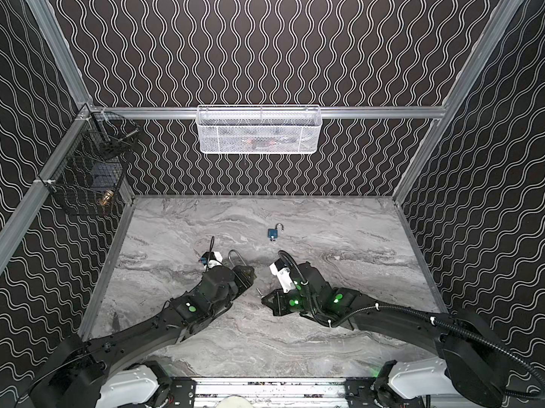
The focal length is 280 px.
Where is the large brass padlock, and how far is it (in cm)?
(228, 259), 105.7 cm
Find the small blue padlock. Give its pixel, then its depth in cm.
(272, 234), 109.0 cm
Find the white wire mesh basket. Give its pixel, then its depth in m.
(239, 131), 0.616 m
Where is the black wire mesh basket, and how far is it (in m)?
(89, 179), 0.936 m
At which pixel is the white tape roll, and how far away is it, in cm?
(239, 405), 73.8 cm
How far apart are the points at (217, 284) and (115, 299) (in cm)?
50.8
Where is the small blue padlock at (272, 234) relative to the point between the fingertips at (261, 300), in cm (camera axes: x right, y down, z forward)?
5.4, -18.6, 27.3
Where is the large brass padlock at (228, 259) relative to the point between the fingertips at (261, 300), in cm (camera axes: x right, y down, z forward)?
-11.3, -9.0, 24.1
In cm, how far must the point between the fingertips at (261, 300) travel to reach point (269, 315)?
11.8
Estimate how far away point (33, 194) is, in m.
0.686
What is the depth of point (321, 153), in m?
1.108
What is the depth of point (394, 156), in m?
1.108
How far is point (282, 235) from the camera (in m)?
1.100
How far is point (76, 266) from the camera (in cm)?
90.6
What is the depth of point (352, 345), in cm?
85.0
